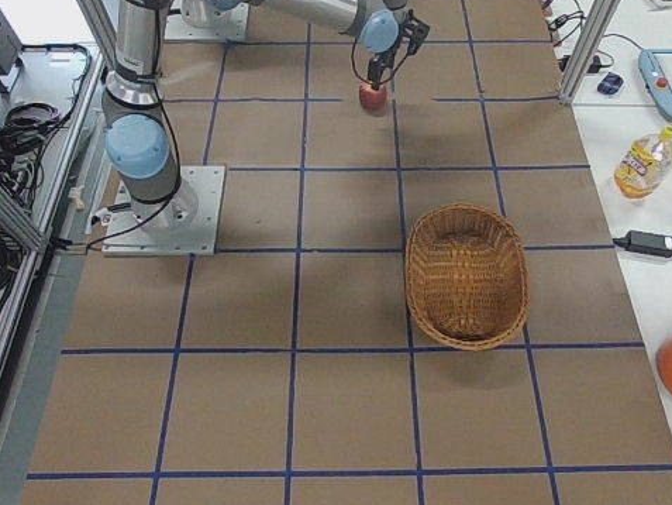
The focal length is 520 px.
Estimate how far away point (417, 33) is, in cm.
117.6
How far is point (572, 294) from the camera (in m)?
1.119
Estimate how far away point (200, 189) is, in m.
1.239
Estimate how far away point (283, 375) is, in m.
1.035
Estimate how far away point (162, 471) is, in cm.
94.8
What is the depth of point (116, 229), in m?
1.191
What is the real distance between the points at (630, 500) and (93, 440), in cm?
98.2
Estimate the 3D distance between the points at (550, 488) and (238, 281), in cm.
73.8
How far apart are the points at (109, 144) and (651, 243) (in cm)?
123.7
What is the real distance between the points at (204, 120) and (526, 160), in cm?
84.1
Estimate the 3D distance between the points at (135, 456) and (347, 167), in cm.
79.6
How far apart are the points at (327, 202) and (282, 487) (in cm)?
64.4
